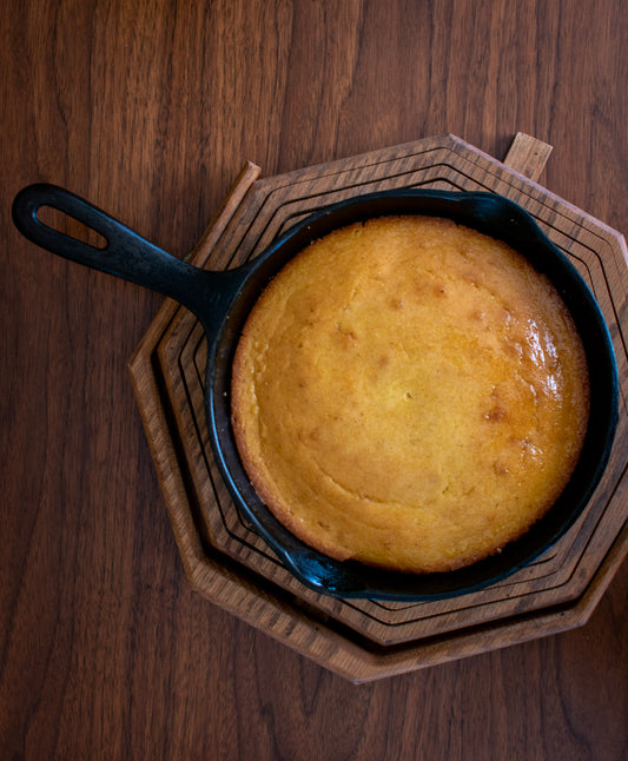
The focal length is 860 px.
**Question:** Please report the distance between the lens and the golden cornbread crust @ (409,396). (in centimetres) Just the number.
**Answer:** 44.6

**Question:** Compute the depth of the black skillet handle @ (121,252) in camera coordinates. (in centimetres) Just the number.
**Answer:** 44.9

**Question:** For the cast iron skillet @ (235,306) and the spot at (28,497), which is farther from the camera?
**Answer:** spot at (28,497)

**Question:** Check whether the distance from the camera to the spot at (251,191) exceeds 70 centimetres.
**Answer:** No

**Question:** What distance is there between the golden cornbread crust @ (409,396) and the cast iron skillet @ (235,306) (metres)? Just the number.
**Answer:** 0.104

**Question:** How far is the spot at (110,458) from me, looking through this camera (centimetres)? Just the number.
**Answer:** 54.1

